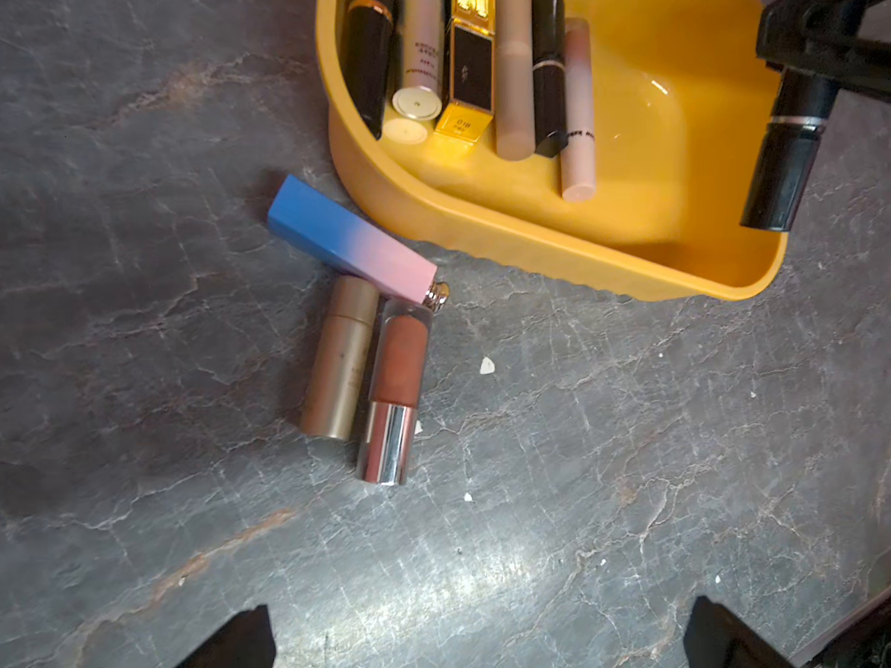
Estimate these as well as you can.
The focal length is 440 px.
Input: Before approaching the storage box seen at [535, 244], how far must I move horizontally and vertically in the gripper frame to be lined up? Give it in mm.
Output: right by 22, up by 54
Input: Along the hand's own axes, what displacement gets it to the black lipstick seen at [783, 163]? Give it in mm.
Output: right by 124, up by 81, forward by 135
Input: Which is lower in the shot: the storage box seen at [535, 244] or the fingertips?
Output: the fingertips
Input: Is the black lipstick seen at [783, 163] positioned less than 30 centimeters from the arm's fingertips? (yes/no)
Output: yes
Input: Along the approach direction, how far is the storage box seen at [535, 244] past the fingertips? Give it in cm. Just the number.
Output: 11.6
